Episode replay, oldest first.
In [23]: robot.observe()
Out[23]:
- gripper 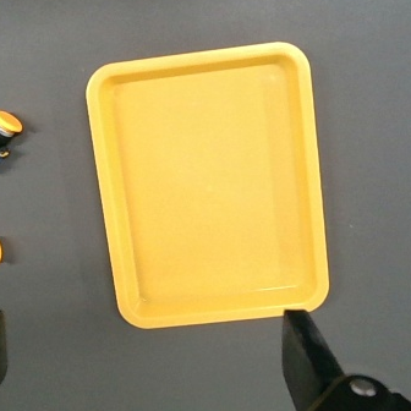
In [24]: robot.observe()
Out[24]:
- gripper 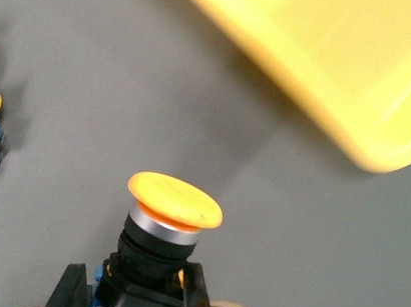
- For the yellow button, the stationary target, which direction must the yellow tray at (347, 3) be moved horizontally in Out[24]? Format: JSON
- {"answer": "left"}
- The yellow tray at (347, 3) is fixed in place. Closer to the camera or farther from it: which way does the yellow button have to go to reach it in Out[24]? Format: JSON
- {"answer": "farther"}
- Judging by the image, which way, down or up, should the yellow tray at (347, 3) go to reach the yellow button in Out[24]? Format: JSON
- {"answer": "down"}
